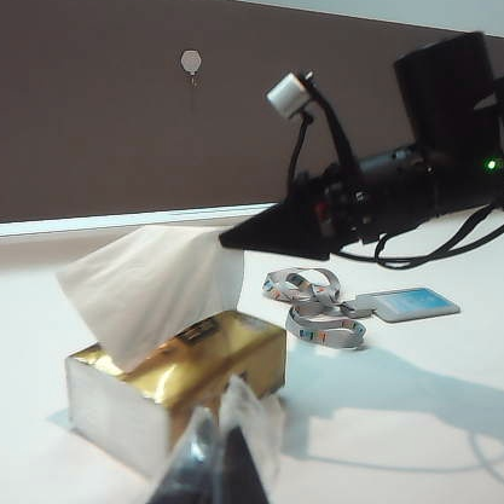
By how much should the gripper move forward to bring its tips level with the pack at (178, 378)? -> 7.4 in from the fingertips.
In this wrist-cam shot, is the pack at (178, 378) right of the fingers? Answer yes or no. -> no
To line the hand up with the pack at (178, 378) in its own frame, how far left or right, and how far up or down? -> Go 2.0 in left and 7.1 in down.
